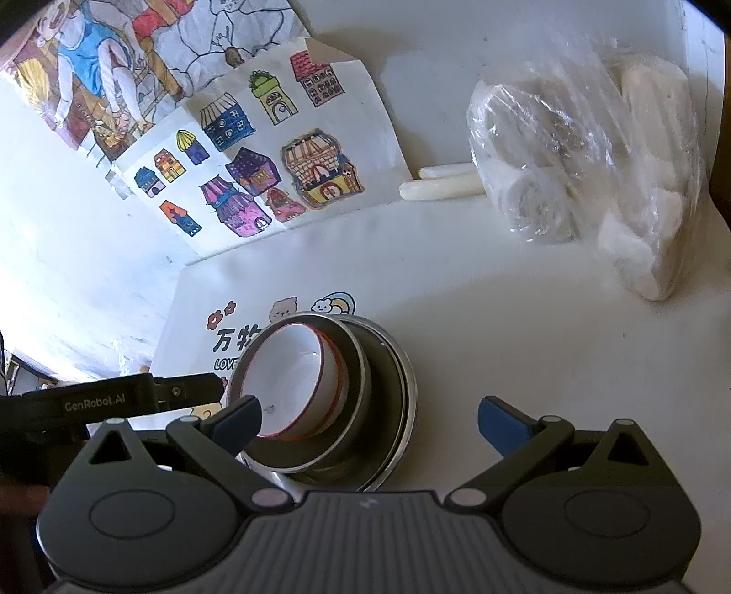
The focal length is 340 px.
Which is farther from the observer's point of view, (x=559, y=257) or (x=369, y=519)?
(x=559, y=257)

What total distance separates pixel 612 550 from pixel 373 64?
344mm

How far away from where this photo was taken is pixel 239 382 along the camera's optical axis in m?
0.257

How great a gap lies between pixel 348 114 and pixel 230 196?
0.200 meters

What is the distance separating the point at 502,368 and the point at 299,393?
143 mm

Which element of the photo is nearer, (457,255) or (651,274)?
(651,274)

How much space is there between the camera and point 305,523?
4.8 centimetres

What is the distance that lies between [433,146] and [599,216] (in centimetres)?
18.7

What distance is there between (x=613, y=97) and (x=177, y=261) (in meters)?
0.646

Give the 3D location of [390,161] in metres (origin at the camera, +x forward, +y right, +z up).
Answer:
(0.338, 0.019, 0.169)

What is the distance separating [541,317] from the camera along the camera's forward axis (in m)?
0.236

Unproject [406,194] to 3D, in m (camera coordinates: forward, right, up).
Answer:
(0.355, 0.038, 0.135)

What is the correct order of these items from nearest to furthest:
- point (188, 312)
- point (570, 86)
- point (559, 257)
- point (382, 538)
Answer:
point (382, 538), point (570, 86), point (559, 257), point (188, 312)

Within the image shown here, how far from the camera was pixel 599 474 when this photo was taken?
5.5 cm

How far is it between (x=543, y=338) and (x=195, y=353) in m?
0.409

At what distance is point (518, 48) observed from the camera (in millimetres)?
206

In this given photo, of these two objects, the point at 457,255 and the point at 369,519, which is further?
the point at 457,255

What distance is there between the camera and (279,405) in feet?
0.722

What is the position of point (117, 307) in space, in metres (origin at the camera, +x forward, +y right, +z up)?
(0.736, -0.696, 0.030)

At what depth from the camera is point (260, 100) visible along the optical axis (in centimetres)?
28.3

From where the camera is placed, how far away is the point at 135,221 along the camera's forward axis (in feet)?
1.468

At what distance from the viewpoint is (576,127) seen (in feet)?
0.523

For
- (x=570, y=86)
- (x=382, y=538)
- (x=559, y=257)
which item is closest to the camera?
(x=382, y=538)
